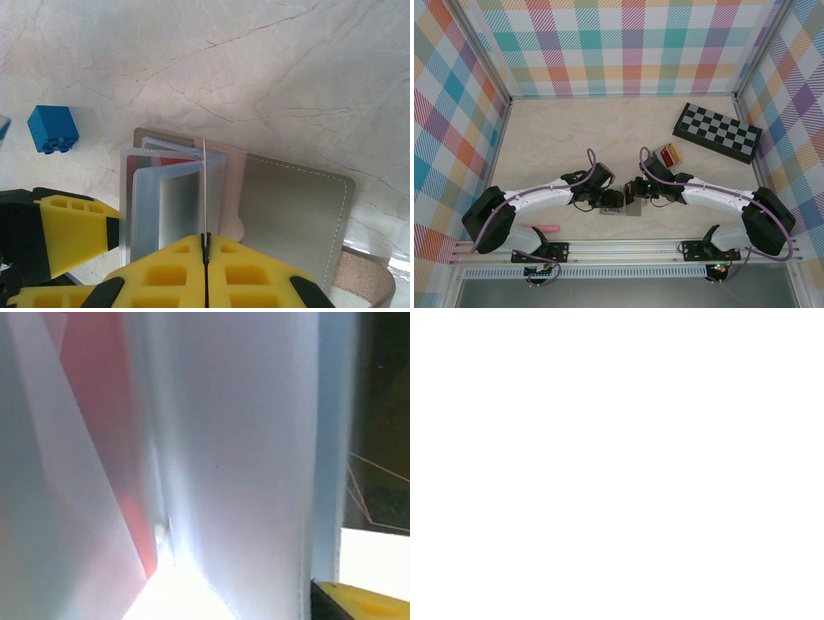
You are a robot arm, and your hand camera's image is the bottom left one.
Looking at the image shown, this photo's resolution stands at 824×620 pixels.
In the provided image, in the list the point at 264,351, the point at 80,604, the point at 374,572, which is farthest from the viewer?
the point at 374,572

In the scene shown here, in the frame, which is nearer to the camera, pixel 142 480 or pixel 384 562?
pixel 142 480

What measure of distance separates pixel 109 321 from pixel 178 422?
2.9cm

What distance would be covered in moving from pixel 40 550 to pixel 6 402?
3.1cm

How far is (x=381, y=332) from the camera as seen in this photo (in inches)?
3.64

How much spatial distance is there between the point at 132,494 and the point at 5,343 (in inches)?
2.11

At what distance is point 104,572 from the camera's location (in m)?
0.120

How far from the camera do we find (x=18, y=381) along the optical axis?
0.282 ft

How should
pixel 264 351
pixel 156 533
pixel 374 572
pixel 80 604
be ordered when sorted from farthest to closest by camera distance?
pixel 374 572, pixel 156 533, pixel 80 604, pixel 264 351

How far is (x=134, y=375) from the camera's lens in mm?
116

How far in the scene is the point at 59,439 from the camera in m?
0.098

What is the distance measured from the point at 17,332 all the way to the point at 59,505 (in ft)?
0.118

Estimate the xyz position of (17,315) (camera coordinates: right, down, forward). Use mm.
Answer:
(-33, -26, 83)

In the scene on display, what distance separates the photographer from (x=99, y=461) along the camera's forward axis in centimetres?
11.1

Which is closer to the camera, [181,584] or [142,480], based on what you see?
[142,480]

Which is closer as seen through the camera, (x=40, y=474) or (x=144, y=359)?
(x=40, y=474)

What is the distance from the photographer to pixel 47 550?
10.0 cm

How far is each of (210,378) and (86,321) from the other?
1.10 inches

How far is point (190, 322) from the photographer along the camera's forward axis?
0.101 metres

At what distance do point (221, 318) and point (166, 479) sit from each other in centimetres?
5.4

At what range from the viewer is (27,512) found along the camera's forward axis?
0.093 meters

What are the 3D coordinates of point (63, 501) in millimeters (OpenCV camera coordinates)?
(-29, 7, 102)

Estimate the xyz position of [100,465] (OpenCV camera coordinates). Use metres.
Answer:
(-0.023, 0.000, 0.111)
